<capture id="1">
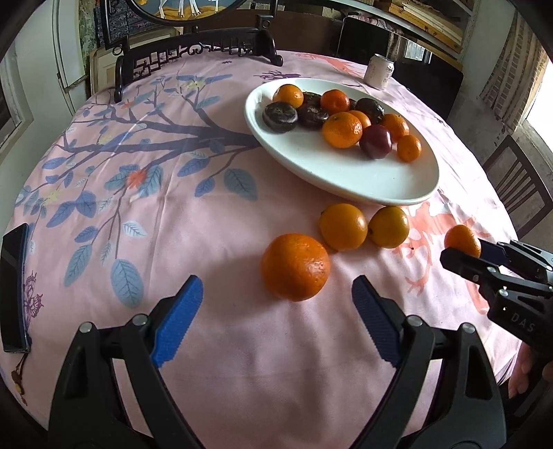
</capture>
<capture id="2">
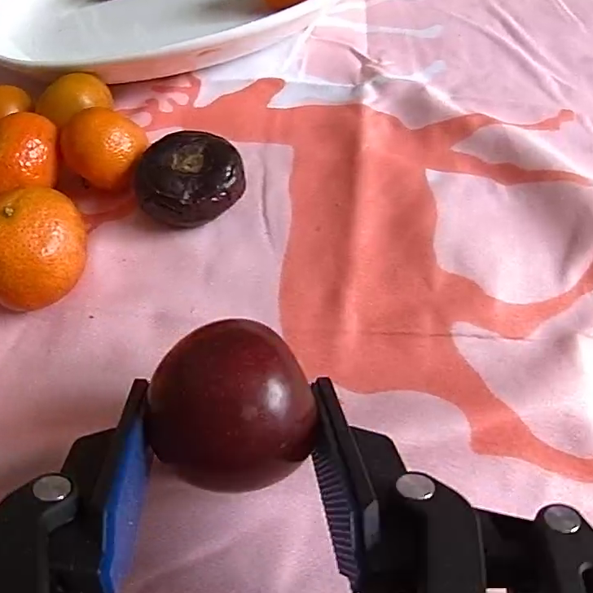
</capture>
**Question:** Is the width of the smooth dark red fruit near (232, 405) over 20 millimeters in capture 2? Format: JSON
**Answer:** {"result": true}

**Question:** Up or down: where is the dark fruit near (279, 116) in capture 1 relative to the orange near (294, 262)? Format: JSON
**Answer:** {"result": "up"}

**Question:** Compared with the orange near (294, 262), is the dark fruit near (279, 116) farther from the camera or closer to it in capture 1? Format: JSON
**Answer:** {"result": "farther"}

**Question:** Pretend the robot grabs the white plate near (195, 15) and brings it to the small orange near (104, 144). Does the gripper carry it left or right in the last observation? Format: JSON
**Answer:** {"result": "left"}

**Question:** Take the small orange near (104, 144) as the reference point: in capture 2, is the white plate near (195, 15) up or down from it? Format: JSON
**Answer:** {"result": "up"}

